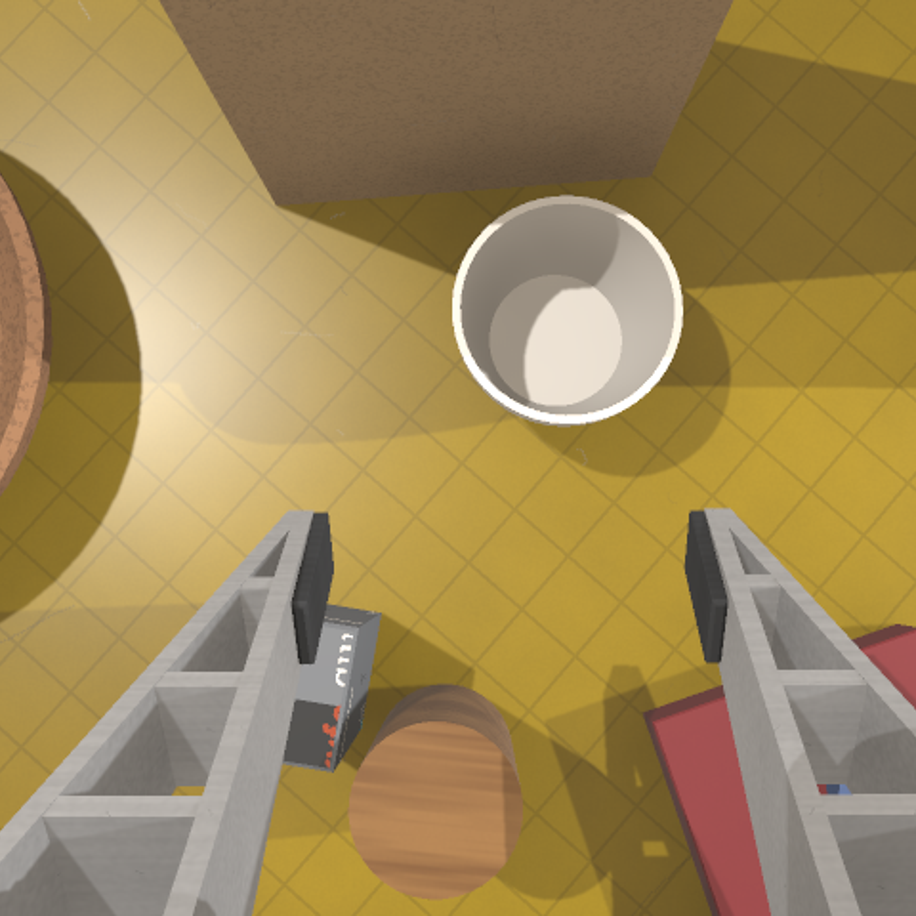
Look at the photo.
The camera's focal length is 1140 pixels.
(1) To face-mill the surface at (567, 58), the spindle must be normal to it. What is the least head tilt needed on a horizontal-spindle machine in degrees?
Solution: 0 deg
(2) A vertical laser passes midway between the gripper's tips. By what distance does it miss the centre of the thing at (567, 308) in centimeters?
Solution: 5 cm
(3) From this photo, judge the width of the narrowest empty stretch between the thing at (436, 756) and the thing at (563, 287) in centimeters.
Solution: 6 cm
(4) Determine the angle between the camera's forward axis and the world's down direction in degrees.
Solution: 5 deg
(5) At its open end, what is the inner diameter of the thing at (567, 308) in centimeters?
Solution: 5 cm
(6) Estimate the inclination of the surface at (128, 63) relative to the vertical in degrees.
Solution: 90 deg
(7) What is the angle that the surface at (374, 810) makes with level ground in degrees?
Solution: 0 deg
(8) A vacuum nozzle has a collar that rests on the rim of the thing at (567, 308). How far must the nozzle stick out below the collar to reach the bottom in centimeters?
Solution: 4 cm
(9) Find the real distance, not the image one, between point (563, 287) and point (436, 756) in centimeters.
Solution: 12 cm
